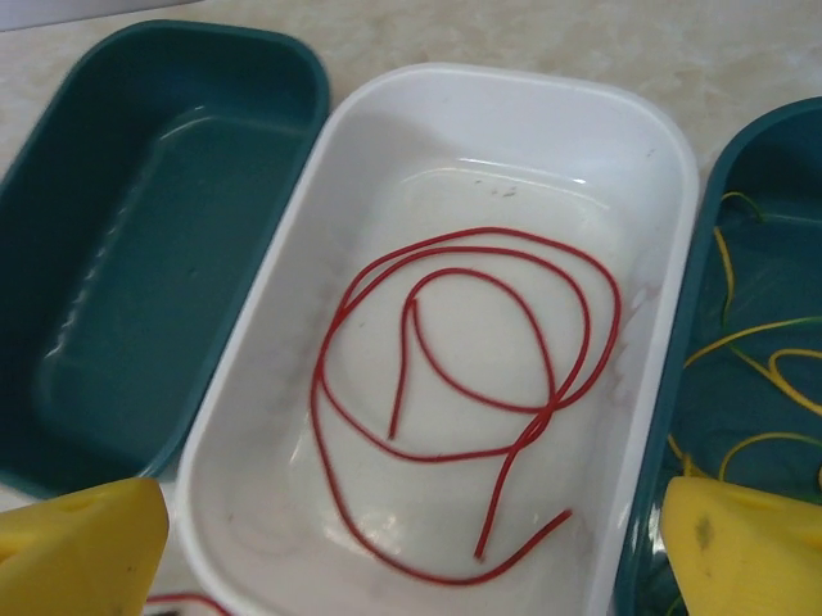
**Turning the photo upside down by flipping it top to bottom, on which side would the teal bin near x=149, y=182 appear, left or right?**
Left.

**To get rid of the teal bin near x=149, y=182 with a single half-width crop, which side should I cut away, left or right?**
Left.

